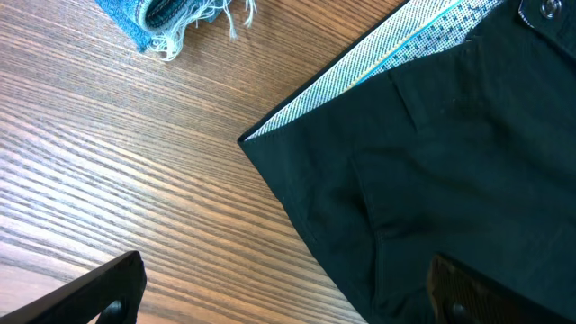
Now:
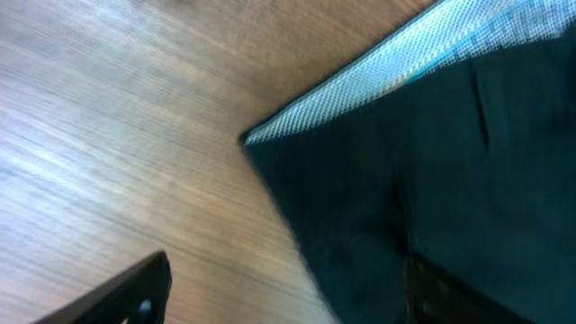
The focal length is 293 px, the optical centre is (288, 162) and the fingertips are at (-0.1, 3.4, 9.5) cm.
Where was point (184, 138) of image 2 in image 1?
[205, 147]
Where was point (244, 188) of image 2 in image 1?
[249, 178]
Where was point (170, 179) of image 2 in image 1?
[199, 176]
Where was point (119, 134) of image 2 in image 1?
[164, 149]
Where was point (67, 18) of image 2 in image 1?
[129, 81]
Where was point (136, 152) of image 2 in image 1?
[175, 160]
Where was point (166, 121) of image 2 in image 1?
[192, 137]
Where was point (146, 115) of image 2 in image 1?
[179, 135]
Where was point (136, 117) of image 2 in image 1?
[173, 137]
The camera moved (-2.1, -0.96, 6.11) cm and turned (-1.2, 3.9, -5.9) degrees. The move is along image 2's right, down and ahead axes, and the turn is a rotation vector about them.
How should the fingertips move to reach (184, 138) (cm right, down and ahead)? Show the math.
Match in image 1: (205, 147)
Lens distortion: small
Without the rotation = (205, 147) rotated by (1.2, -3.9, 5.9) degrees = (185, 131)
Disparity in y = 131 − 138 = -7 px, too small to triangulate
Depth ≈ 12.9 cm
Right of the camera = (x − centre x) × depth ÷ focal length = (184 − 288) × 12.9 ÷ 293 = -4.6 cm
Down from the camera = (y − centre y) × depth ÷ focal length = (138 − 162) × 12.9 ÷ 293 = -1.1 cm
Offset = (right, down, depth) − fingertips = (-4.6, -1.1, 12.9) − (-0.1, 3.4, 9.5) = (-4.5, -4.5, 3.4) cm
Would closing now pinch that exact spot? no
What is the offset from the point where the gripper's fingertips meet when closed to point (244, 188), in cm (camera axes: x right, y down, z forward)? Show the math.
Match in image 1: (249, 178)
Lens distortion: small
Without the rotation = (249, 178) rotated by (1.2, -3.9, 5.9) degrees = (227, 167)
Disparity in y = 167 − 188 = -21 px
Pixels from centre = 167 − 162 = 5 px
Depth = (focal length × move down − pixels from centre × move ahead) ÷ disparity = (293 × (-0.96) − 5 × 6.11) ÷ (-21) = (-281.28 − 30.55) ÷ (-21) = -311.83 ÷ (-21) = 14.8 cm
Right of the camera = (x − centre x) × depth ÷ focal length = (244 − 288) × 14.8 ÷ 293 = -2.2 cm
Down from the camera = (y − centre y) × depth ÷ focal length = (188 − 162) × 14.8 ÷ 293 = 1.3 cm
Offset = (right, down, depth) − fingertips = (-2.2, 1.3, 14.8) − (-0.1, 3.4, 9.5) = (-2.1, -2.1, 5.3) cm
Would closing now pinch that exact spot? no
